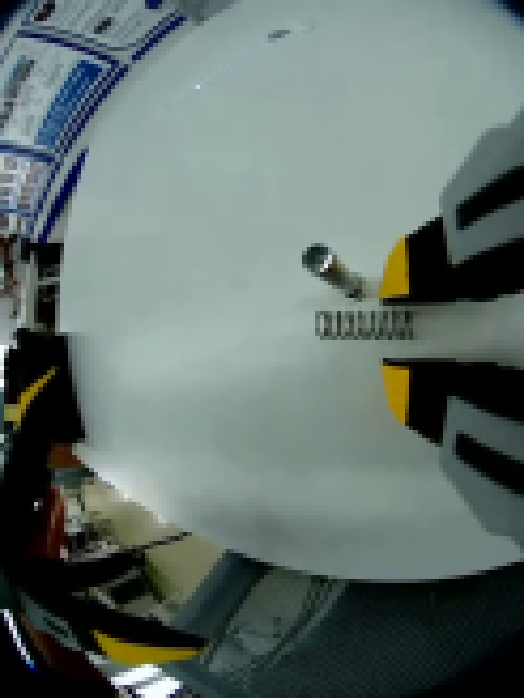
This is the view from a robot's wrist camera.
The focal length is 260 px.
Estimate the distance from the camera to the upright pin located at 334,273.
0.091 metres
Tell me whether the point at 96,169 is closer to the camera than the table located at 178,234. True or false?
false
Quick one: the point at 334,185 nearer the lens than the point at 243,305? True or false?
true
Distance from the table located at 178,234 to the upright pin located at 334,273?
0.183 metres
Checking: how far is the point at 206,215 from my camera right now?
0.197 metres
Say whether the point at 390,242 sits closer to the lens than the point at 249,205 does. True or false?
true
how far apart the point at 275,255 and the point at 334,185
0.062 metres
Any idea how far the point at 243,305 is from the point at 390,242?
0.104 metres
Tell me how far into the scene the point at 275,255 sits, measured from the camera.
0.162 metres
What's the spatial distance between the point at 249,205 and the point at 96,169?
0.550 metres
